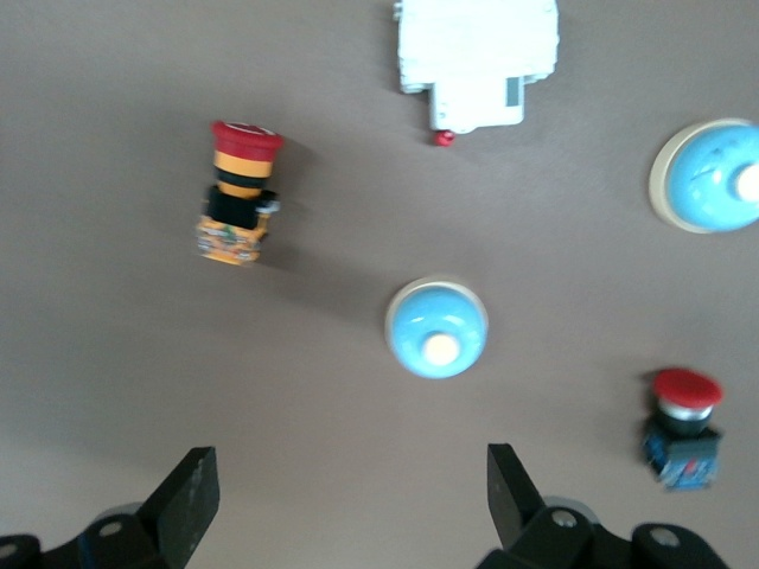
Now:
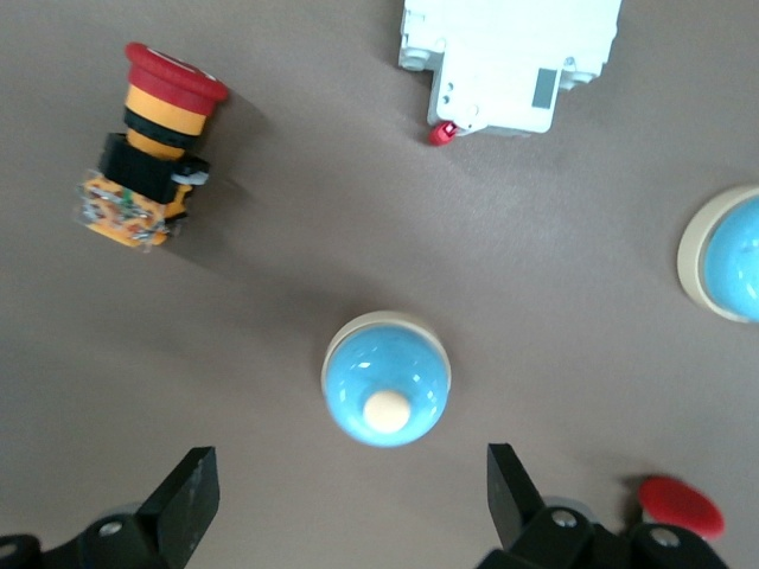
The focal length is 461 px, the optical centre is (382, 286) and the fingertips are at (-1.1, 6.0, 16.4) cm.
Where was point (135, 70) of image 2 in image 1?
[220, 141]
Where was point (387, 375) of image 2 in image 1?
[436, 324]
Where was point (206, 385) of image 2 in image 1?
[302, 356]
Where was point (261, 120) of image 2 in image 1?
[309, 154]
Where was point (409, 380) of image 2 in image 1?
[453, 325]
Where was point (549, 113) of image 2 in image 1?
[520, 108]
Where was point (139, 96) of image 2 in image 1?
[224, 158]
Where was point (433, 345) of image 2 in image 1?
[467, 296]
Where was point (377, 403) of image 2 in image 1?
[432, 345]
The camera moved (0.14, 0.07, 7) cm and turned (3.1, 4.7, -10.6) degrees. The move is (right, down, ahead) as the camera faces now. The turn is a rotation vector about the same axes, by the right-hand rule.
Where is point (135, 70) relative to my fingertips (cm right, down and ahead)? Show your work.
In image 1: (220, 141)
Lens distortion: small
With the camera's turn undone = (220, 141) rotated by (-3.1, -4.7, 10.6) degrees = (208, 133)
Shift in x = 208 - 135 = 73 px
Pixels from centre = 208 - 382 = -174 px
Depth = (focal length × move right - pixels from centre × move ahead) / shift = (461 × 0.14 - (-174) × 7) / 73 = (64.54 - (-1218)) / 73 = 1282.54 / 73 = 17.6 cm
Right of the camera ≈ -9.6 cm
Down from the camera ≈ -8.3 cm
Offset = (right, down, depth) - fingertips = (-9.6, -8.3, 17.6) - (-1.1, 6.0, 16.4) = (-8.5, -14.3, 1.2) cm
Between the fingers? no
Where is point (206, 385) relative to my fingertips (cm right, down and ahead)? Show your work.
In image 1: (302, 356)
Lens distortion: small
With the camera's turn undone = (302, 356) rotated by (-3.1, -4.7, 10.6) degrees = (247, 363)
Shift in x = 247 - 206 = 41 px
Pixels from centre = 247 - 382 = -135 px
Depth = (focal length × move right - pixels from centre × move ahead) / shift = (461 × 0.14 - (-135) × 7) / 41 = (64.54 - (-945)) / 41 = 1009.54 / 41 = 24.6 cm
Right of the camera = (x - centre x) × depth / focal length = (206 - 382) × 24.6 / 461 = -9.4 cm
Down from the camera = (y - centre y) × depth / focal length = (385 - 286) × 24.6 / 461 = 5.3 cm
Offset = (right, down, depth) - fingertips = (-9.4, 5.3, 24.6) - (-1.1, 6.0, 16.4) = (-8.3, -0.7, 8.2) cm
Between the fingers? no
